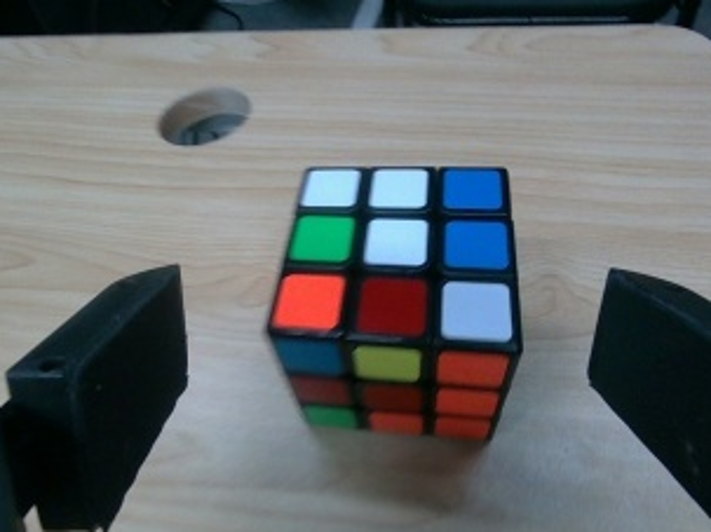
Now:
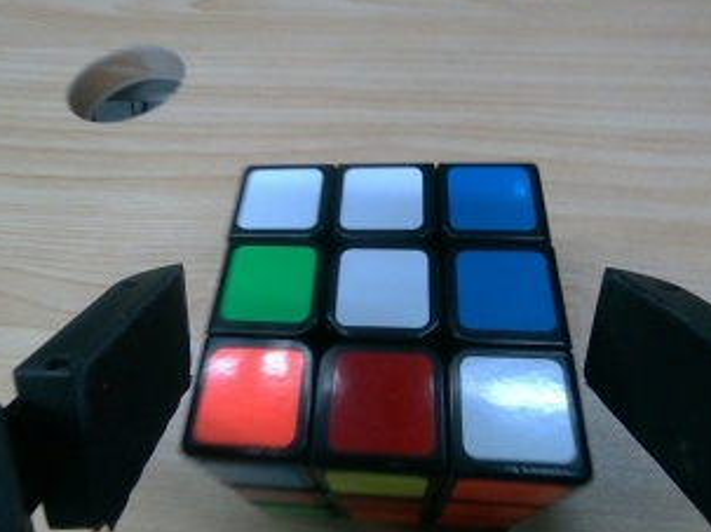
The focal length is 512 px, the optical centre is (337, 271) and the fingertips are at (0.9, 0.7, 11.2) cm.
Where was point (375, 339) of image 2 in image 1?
[389, 272]
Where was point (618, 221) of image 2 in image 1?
[594, 226]
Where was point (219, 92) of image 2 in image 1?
[278, 124]
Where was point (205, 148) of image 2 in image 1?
[265, 166]
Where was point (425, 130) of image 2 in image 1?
[443, 155]
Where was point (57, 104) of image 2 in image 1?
[149, 131]
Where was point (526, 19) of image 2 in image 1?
[530, 69]
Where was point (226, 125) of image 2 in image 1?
[283, 149]
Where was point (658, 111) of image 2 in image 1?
[634, 143]
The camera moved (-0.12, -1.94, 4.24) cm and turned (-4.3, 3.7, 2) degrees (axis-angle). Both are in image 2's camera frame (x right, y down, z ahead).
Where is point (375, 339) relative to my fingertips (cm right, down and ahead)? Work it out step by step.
In image 1: (389, 272)
Lens distortion: small
Corrected for the turn = (389, 272) rotated by (4.3, -3.7, -2) degrees = (355, 232)
Disparity in y = 232 - 339 = -107 px
Pixels from centre = 232 - 271 = -39 px
Depth = (focal length * move down - pixels from centre * move ahead) / disparity = (512 * (-1.94) - (-39) * 4.24) / (-107) = (-993.28 - (-165.36)) / (-107) = -827.92 / (-107) = 7.7 cm
Right of the camera = (x - centre x) * depth / focal length = (375 - 337) * 7.7 / 512 = 0.6 cm
Down from the camera = (y - centre y) * depth / focal length = (339 - 271) * 7.7 / 512 = 1.0 cm
From the fingertips = (right, down, depth) - fingertips = (0.6, 1.0, 7.7) - (0.9, 0.7, 11.2) = (-0.3, 0.3, -3.5) cm
Would the fingertips close on that exact spot? maybe
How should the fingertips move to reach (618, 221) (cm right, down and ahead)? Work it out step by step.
In image 1: (594, 226)
Lens distortion: small
Corrected for the turn = (594, 226) rotated by (4.3, -3.7, -2) degrees = (554, 181)
Disparity in x = 554 - 618 = -64 px
Pixels from centre = 554 - 337 = 217 px
Depth = (focal length * move right - pixels from centre * move ahead) / disparity = (512 * (-0.12) - 217 * 4.24) / (-64) = (-61.44 - 920.08) / (-64) = -981.52 / (-64) = 15.3 cm
Right of the camera = (x - centre x) * depth / focal length = (618 - 337) * 15.3 / 512 = 8.4 cm
Down from the camera = (y - centre y) * depth / focal length = (221 - 271) * 15.3 / 512 = -1.5 cm
From the fingertips = (right, down, depth) - fingertips = (8.4, -1.5, 15.3) - (0.9, 0.7, 11.2) = (7.5, -2.2, 4.1) cm
Would the fingertips close on that exact spot? no
